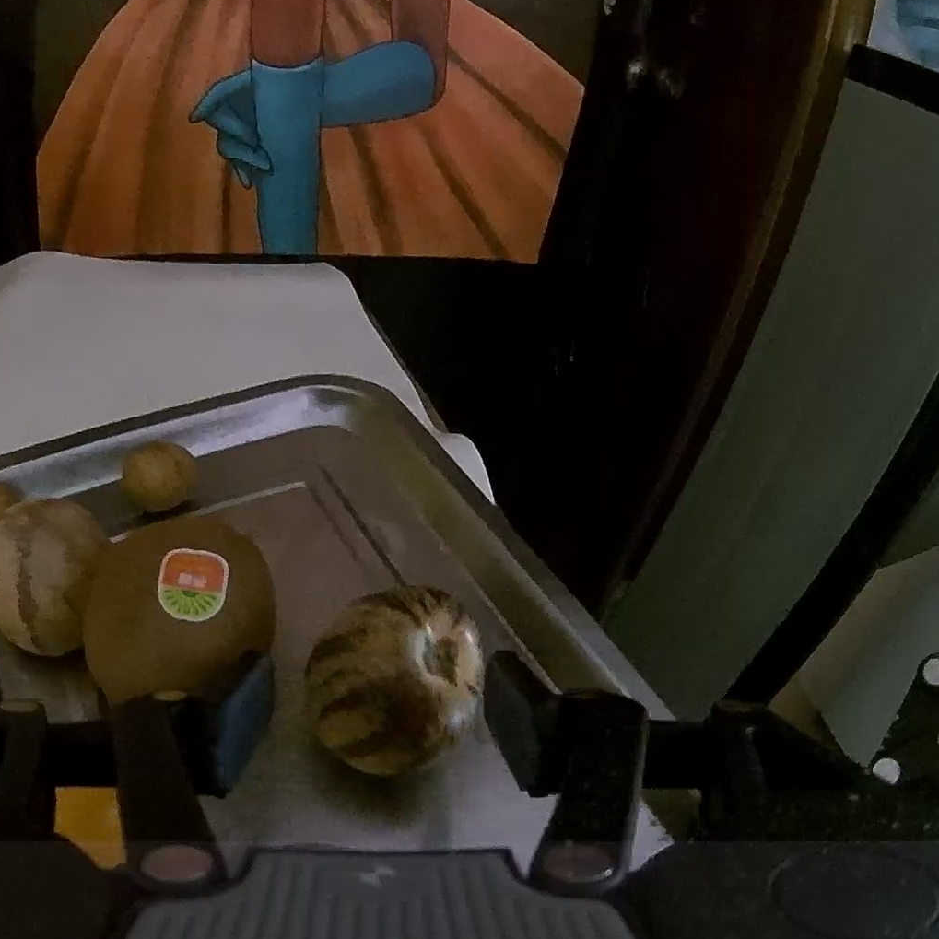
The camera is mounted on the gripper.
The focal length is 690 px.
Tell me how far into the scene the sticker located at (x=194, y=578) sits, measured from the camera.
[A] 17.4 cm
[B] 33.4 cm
[A]
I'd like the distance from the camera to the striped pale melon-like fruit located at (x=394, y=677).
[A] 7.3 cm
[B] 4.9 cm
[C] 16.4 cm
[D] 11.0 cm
[C]
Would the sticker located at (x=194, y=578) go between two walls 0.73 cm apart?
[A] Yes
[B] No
[B]
